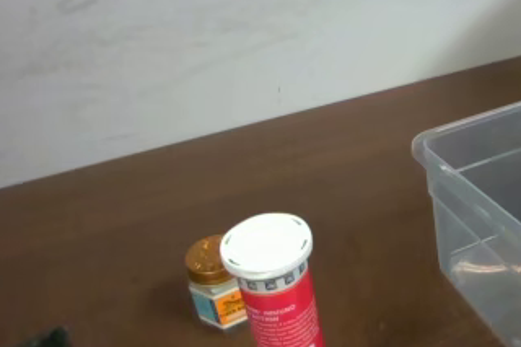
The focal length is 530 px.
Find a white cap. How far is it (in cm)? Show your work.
Pixel: (264, 246)
Endpoints: (221, 257), (311, 235)
Apparent size = sqrt((311 - 221)^2 + (257 - 235)^2) = 93 px
True size: about 3.2 cm
Depth = focal length * true size / apparent size = 530 * 3.2 / 93 = 18.2 cm
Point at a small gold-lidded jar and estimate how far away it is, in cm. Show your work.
Pixel: (214, 285)
Endpoints: (198, 242), (227, 328)
Apparent size = sqrt((227 - 198)^2 + (328 - 242)^2) = 91 px
True size: about 5.9 cm
Depth = focal length * true size / apparent size = 530 * 5.9 / 91 = 34.4 cm
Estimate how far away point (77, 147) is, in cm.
58.8
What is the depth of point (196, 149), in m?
0.598
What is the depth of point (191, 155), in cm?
58.7
